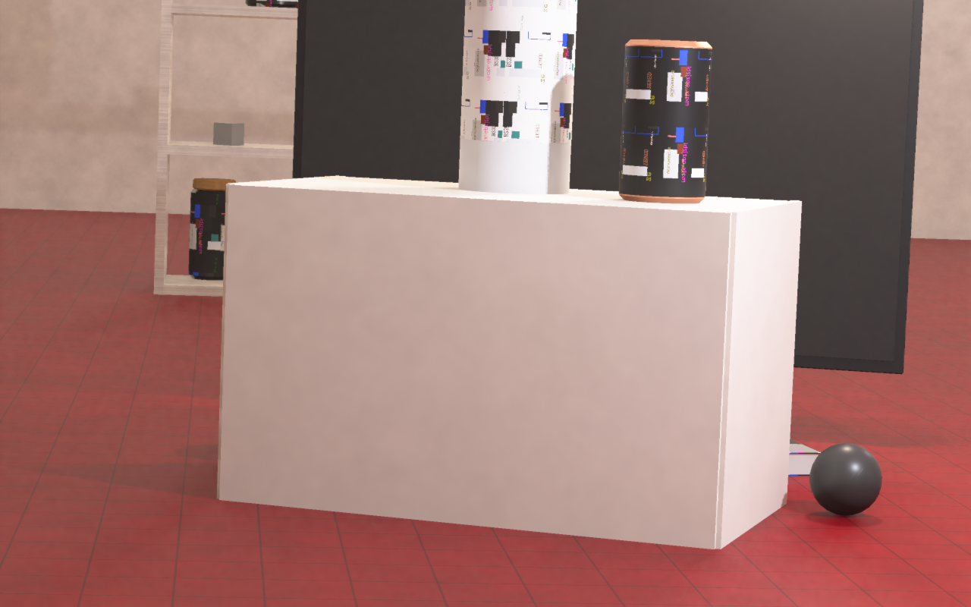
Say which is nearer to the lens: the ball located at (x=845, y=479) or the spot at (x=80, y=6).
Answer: ball located at (x=845, y=479)
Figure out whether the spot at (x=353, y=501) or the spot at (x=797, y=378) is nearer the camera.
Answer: spot at (x=353, y=501)
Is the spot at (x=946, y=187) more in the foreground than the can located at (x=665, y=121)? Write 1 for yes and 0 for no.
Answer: 0
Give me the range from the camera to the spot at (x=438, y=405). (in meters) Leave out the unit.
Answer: 1.90
